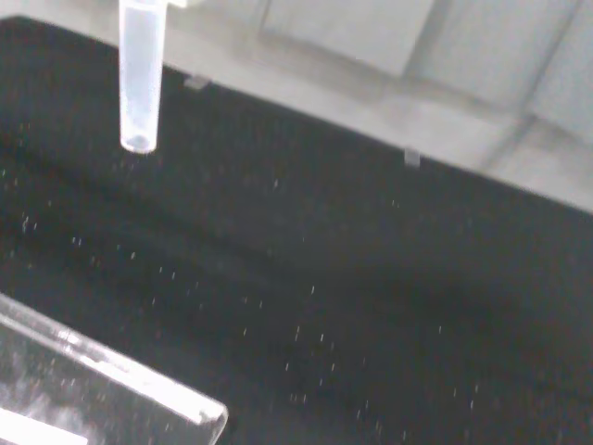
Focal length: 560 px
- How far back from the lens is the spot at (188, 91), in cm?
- Around 58.3 cm.
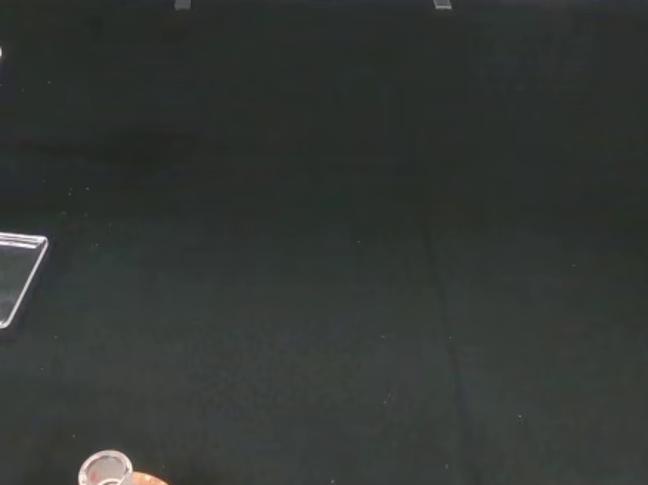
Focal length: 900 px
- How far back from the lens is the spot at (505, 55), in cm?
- Around 95.7 cm.
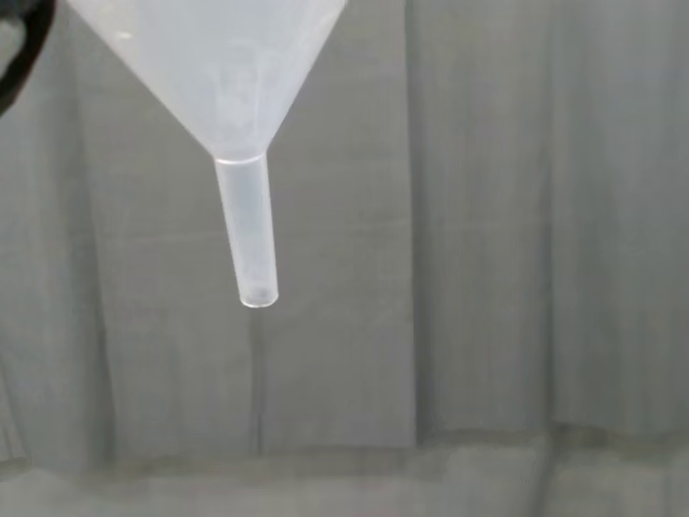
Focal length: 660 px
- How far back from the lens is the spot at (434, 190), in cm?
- Around 88.0 cm.
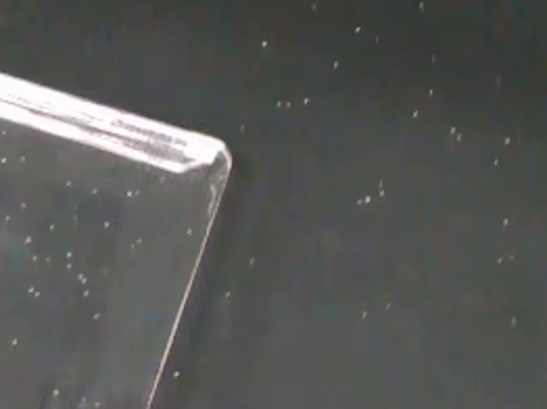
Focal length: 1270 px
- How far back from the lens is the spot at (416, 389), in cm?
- Around 27.2 cm.
